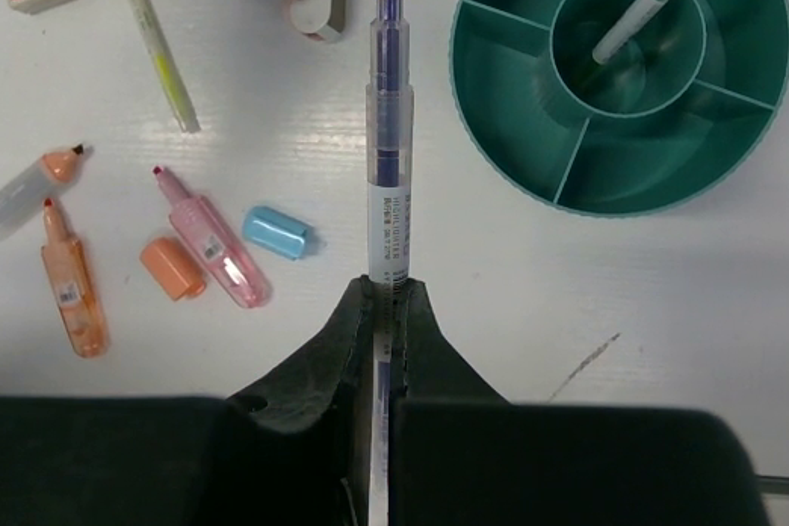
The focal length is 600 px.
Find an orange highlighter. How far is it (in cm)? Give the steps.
Position in the image: (64, 260)
Edges: (46, 200), (94, 356)
Size in pixels = √((94 − 46)² + (356 − 200)²) = 163 px
Physical size ≈ 11.3 cm
Distance = focal length × physical size / size in pixels = 600 × 11.3 / 163 = 41.6 cm
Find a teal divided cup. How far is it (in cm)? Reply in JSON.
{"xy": [632, 138], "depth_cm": 33.5}
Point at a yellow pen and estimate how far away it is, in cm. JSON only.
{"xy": [176, 92], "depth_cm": 39.0}
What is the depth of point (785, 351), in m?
0.353
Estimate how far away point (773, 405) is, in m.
0.356
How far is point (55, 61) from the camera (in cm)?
40.5
